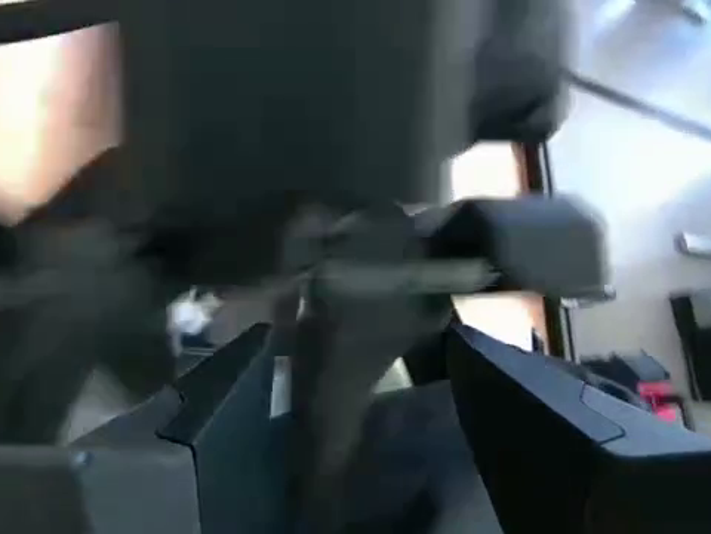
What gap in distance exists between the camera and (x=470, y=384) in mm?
95

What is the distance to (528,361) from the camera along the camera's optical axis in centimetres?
8.5

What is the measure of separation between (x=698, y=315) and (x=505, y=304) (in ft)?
6.942

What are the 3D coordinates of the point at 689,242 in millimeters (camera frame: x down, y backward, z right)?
(-120, -2438, 1647)

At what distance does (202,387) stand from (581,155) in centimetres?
241.5

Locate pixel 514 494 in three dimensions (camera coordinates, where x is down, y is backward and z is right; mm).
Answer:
(37, -80, 26)

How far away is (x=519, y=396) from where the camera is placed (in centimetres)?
7.7

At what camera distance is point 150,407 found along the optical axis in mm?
65

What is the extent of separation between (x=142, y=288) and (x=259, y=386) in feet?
0.130

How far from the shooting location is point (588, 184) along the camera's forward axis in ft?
7.101

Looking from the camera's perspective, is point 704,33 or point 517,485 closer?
point 517,485

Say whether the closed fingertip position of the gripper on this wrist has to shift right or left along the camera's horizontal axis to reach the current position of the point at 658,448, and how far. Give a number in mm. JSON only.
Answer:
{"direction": "right", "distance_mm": 30}

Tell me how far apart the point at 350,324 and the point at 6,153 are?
322 millimetres

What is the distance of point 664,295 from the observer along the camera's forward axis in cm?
221.0

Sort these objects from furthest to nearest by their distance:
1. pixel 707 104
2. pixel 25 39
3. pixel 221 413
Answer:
pixel 707 104 > pixel 25 39 > pixel 221 413

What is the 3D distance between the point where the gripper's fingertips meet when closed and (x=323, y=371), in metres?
0.015

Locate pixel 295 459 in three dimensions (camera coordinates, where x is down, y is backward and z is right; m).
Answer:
(0.048, -0.120, -0.015)

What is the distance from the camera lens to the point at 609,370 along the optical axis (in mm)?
1364

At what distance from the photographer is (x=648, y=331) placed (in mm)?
2078

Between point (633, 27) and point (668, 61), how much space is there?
0.307 m

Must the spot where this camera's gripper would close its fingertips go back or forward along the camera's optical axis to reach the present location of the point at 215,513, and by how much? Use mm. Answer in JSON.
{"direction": "back", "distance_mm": 45}

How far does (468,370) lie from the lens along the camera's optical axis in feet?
0.315

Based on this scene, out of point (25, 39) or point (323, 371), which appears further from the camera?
point (25, 39)

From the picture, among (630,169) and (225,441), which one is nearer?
(225,441)

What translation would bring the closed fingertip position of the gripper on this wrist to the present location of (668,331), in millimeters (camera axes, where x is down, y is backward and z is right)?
(263, -2041, 1360)

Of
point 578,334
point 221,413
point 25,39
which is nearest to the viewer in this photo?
point 221,413

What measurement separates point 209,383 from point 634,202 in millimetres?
2597
